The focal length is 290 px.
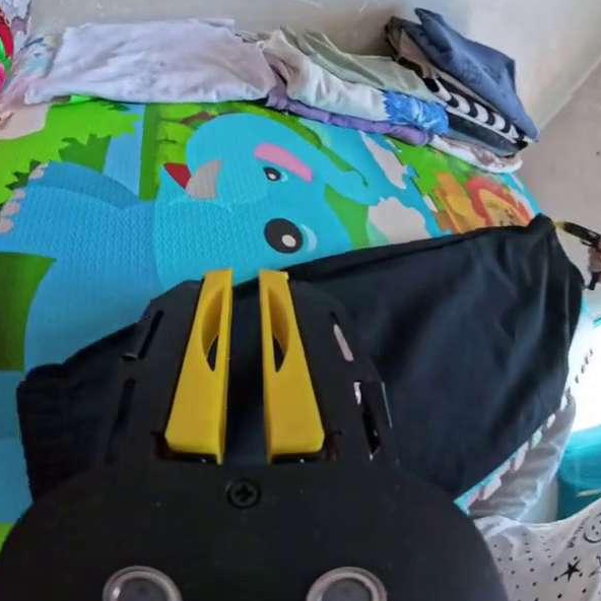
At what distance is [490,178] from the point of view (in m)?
0.677

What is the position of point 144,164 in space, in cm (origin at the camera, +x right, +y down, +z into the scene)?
(-17.3, -15.2, 26.6)

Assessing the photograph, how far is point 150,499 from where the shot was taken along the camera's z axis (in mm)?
44

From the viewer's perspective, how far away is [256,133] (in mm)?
359

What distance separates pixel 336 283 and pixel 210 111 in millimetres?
312

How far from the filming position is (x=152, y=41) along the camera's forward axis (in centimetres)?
35.6

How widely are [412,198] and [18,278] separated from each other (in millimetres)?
536

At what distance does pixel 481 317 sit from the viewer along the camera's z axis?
1.221 ft

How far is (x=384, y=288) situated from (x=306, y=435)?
0.260 m

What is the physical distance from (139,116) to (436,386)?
0.496 metres

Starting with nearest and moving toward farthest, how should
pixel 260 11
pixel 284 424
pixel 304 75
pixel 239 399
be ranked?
pixel 284 424
pixel 239 399
pixel 304 75
pixel 260 11

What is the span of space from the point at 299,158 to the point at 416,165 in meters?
0.277

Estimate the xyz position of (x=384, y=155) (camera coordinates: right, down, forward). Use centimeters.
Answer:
(16.1, -25.6, 47.2)

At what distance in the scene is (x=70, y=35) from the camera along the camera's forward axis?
0.275m

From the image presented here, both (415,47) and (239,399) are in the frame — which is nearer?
(239,399)

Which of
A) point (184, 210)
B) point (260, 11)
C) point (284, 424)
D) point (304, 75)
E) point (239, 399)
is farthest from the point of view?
point (260, 11)

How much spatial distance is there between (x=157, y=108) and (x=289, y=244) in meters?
0.279

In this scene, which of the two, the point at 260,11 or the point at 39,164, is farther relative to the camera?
the point at 260,11

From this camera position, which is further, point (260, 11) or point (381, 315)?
point (260, 11)

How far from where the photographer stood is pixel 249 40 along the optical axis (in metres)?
0.466

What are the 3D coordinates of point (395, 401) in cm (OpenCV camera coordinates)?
(9.3, 9.8, 26.6)

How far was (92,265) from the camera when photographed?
0.671 feet

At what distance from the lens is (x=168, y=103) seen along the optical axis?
32.0 centimetres
